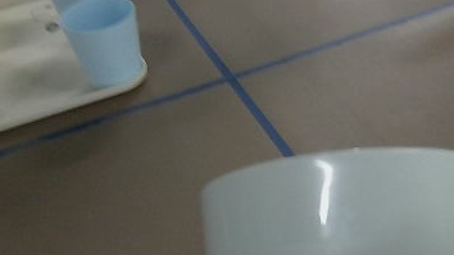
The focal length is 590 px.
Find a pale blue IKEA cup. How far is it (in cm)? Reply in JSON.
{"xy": [100, 27], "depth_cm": 65.4}
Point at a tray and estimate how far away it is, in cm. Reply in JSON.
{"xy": [37, 76], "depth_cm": 68.3}
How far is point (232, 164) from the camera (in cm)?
55.2
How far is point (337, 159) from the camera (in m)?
0.11
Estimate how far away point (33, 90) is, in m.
0.66
